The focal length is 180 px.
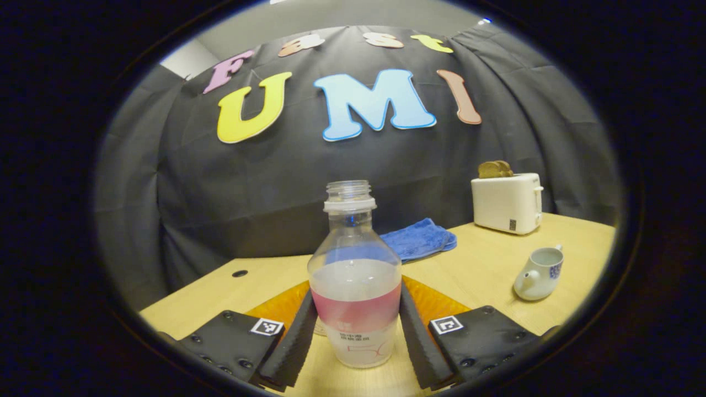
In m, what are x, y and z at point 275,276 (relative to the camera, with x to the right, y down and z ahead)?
(-0.210, 0.224, 0.407)

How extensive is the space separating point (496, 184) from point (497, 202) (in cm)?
5.8

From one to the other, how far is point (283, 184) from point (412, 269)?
438mm

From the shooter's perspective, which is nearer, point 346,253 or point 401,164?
point 346,253

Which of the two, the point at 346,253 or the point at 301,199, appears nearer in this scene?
the point at 346,253

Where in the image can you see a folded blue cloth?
(419, 238)

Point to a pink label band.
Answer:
(357, 314)

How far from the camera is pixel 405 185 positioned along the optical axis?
1.611 ft

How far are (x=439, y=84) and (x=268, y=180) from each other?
736mm

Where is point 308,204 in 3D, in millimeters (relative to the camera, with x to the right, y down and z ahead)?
(-131, 4, 501)

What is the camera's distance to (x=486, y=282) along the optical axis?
0.710 feet

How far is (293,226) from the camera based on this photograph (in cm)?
51.1

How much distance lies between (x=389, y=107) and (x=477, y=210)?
47.1 centimetres

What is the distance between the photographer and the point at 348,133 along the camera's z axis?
481 mm

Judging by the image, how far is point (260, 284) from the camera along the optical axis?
36.6cm

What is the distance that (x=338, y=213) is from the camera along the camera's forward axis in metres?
0.100

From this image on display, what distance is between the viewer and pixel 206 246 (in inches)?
20.90

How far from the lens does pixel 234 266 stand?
0.504 m

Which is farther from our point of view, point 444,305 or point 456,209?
point 456,209
